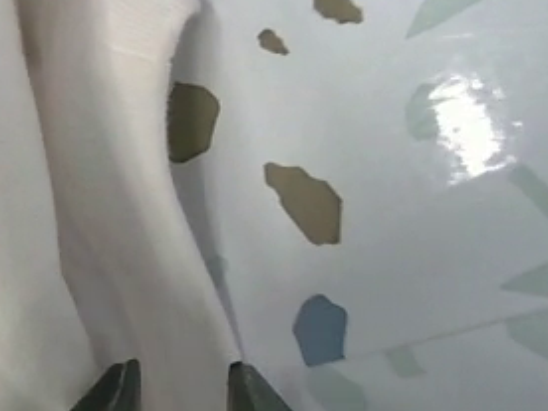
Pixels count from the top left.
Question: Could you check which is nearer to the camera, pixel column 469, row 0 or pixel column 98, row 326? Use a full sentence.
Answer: Of pixel column 469, row 0 and pixel column 98, row 326, the lower depth value goes to pixel column 469, row 0.

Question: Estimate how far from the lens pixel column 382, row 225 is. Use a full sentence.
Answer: The distance from the camera to pixel column 382, row 225 is 5.6 inches.

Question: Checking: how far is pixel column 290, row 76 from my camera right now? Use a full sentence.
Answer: In camera coordinates, pixel column 290, row 76 has a depth of 5.7 inches.

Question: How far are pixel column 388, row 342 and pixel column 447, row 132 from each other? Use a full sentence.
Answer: Going straight from pixel column 388, row 342 to pixel column 447, row 132 covers 1.6 inches.

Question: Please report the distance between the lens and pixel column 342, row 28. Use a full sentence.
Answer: From the viewpoint of this photo, pixel column 342, row 28 is 5.4 inches away.

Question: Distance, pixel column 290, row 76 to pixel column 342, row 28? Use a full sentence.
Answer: The real-world distance between pixel column 290, row 76 and pixel column 342, row 28 is approximately 0.5 inches.

